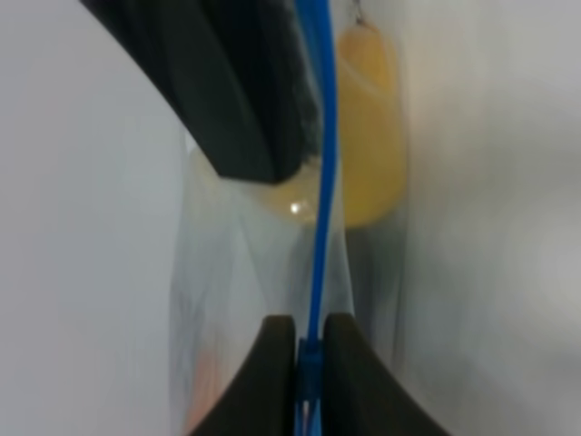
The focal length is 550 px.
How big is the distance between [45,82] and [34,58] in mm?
12

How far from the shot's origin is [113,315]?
0.269 m

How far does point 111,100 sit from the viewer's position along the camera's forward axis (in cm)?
25.5

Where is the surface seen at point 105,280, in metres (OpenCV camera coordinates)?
(-0.089, 0.032, 0.268)

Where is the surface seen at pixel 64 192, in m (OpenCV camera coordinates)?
(-0.108, -0.011, 0.268)

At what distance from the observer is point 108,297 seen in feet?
0.882

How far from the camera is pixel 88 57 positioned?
10.09 inches

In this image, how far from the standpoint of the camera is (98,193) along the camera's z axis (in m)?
0.263

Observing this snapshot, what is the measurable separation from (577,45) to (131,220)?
19.4 cm

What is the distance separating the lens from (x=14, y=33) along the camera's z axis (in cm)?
26.1

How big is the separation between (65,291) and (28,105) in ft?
0.298

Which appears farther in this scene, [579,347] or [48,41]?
[48,41]

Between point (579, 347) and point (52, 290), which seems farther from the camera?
point (52, 290)

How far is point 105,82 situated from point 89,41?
0.020 meters

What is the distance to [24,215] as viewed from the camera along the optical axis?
0.274 meters

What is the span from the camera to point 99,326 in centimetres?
27.2
